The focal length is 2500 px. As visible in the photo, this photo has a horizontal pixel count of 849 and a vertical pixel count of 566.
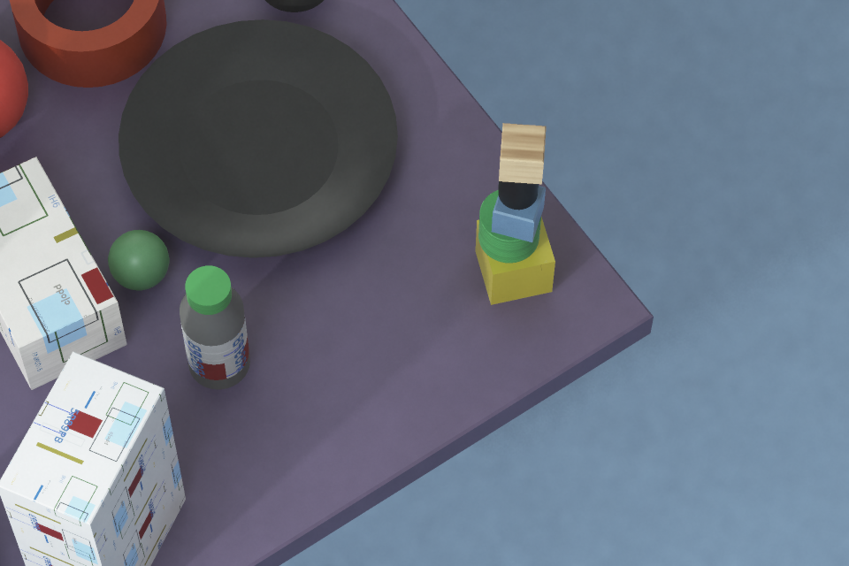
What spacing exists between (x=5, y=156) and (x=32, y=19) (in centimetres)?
10.2

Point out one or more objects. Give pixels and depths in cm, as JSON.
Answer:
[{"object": "box", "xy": [49, 281], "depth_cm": 169.9}, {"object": "plate", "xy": [257, 138], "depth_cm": 182.7}]

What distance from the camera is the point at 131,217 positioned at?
1.800 metres

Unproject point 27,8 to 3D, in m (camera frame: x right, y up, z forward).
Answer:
(-0.290, 0.201, 1.827)

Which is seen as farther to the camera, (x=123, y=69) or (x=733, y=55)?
(x=733, y=55)

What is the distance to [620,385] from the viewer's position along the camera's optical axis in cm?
253.0

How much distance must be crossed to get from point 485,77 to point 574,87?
0.319 ft

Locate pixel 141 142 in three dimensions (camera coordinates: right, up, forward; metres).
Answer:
(-0.205, 0.102, 1.813)

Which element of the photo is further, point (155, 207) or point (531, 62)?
point (531, 62)

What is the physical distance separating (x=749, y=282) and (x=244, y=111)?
2.929ft

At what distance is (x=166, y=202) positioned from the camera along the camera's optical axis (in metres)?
1.789

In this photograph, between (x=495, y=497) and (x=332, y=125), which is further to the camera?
(x=495, y=497)

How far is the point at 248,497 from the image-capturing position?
1696 mm

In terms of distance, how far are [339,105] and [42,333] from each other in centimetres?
29.9

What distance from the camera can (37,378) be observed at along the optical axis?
1.724 metres

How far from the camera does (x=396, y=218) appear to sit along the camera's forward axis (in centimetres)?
180.0

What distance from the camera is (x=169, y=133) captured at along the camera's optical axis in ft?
5.986

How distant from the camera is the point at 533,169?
1.630 metres
